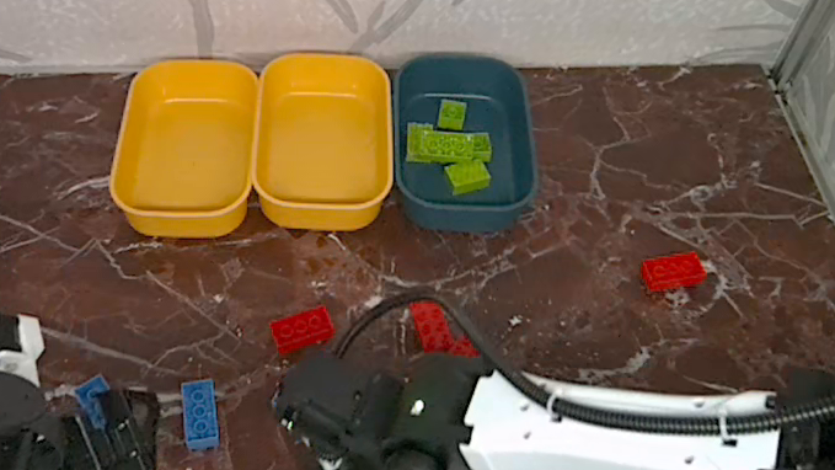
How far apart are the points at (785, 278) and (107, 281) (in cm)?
77.4
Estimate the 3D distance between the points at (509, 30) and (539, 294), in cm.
38.9
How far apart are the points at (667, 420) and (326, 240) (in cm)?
59.5
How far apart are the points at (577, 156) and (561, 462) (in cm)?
65.8
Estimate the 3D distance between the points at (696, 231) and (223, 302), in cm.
56.2
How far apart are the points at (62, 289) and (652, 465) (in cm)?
70.7
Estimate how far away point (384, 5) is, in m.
1.20
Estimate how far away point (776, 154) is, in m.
1.16
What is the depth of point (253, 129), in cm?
108.1
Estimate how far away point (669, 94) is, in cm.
121.3
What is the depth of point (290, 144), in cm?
113.4
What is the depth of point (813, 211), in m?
1.09
